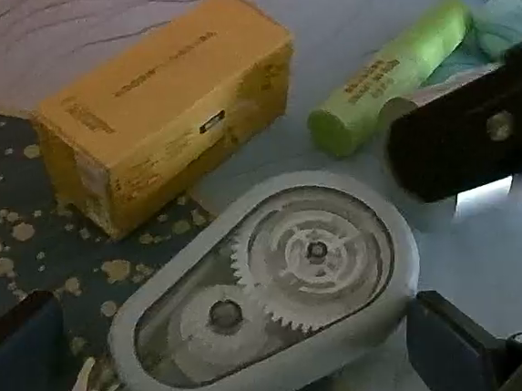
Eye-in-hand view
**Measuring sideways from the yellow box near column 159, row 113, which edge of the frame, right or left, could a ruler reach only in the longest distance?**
right

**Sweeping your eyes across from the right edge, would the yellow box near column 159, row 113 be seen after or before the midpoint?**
after

